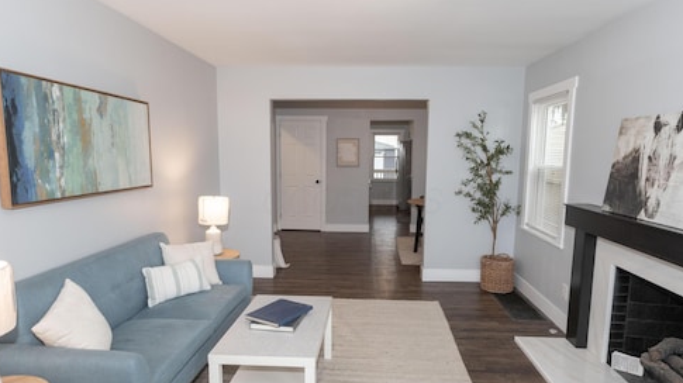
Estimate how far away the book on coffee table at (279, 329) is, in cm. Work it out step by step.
Edge pixels: (248, 323), (304, 318)
Physical size ≈ 32.4 cm
Size in the image = √((304 − 248)² + (323 − 318)²) = 56 px
Focal length ≈ 410 px
Depth = focal length × physical size / size in the image = 410 × 32.4 / 56 = 237.2 cm
